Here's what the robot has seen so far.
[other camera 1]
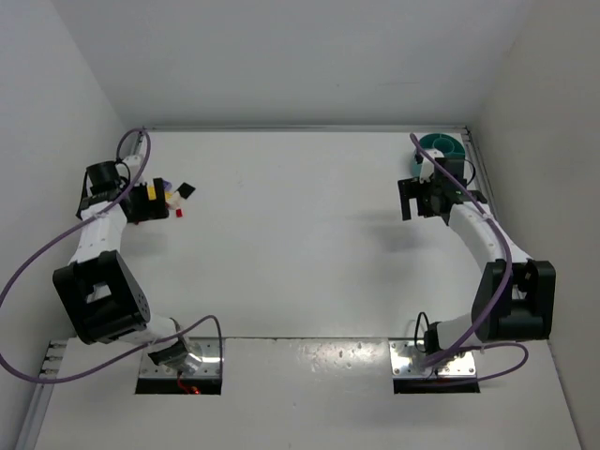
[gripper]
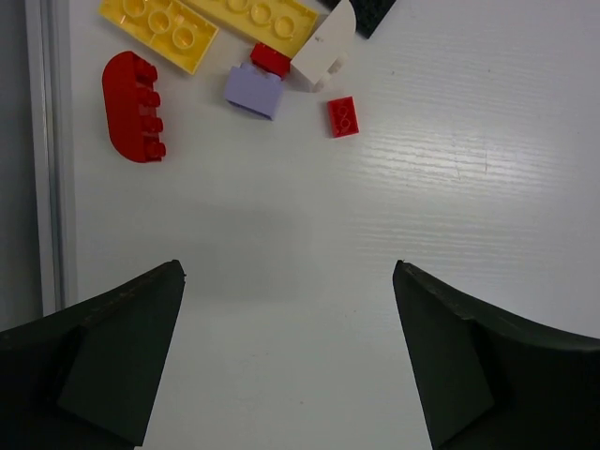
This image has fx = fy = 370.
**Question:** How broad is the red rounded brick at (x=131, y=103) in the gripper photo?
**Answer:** 3.2 centimeters

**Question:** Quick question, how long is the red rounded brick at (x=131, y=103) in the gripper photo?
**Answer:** 6.2 centimeters

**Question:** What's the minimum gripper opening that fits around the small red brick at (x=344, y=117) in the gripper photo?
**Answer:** 1.7 centimeters

